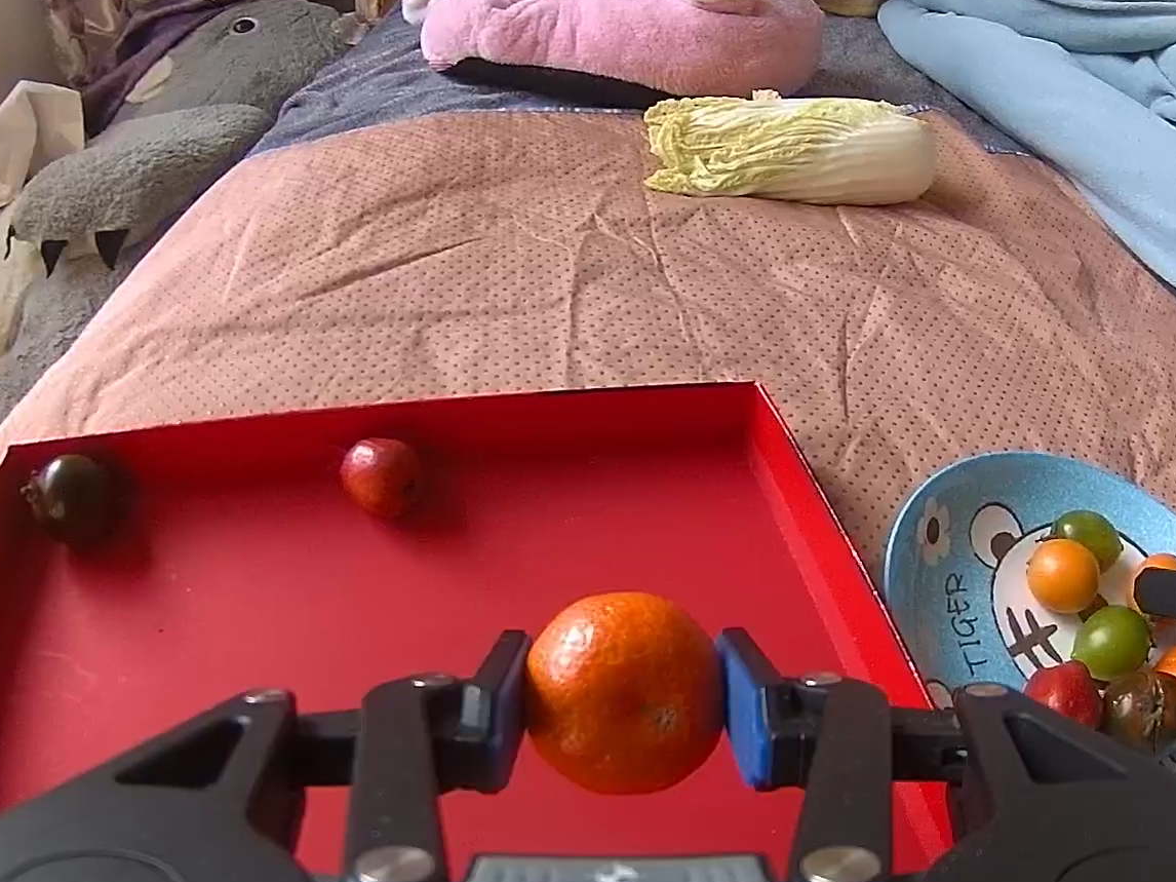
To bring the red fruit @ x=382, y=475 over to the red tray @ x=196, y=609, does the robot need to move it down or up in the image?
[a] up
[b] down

[b]

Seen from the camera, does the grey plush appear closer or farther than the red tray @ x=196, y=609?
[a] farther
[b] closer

[a]

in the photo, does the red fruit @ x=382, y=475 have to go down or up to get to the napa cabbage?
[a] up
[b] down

[a]

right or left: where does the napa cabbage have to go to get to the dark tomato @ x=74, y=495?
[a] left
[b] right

[a]

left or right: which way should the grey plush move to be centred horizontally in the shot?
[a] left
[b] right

[b]

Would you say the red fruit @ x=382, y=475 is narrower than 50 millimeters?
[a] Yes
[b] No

[a]

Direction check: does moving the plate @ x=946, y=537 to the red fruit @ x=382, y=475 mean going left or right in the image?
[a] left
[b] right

[a]

